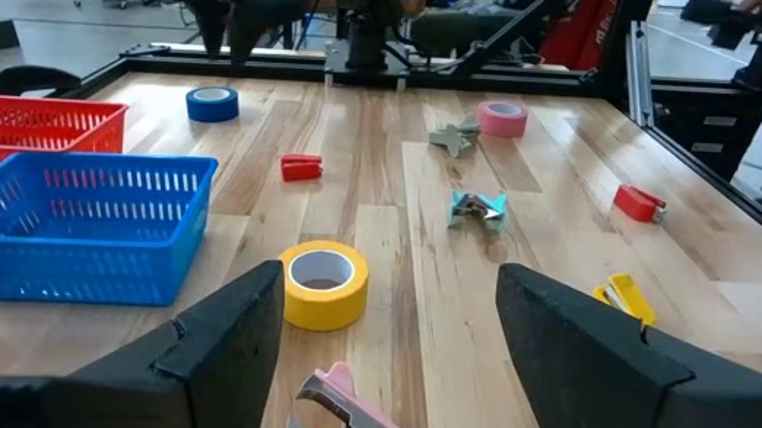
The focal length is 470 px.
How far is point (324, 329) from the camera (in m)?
0.295
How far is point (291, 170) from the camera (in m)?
0.457
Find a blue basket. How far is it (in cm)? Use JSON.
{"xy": [73, 228], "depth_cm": 37.0}
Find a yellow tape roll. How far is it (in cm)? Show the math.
Pixel: (323, 265)
Edges: (323, 241), (323, 329)
Apparent span = 329 - 241 = 88 px
Actual span: about 6.0 cm
Distance from the camera = focal length * actual span / apparent span = 470 * 6.0 / 88 = 32.0 cm
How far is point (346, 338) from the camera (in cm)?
29.2
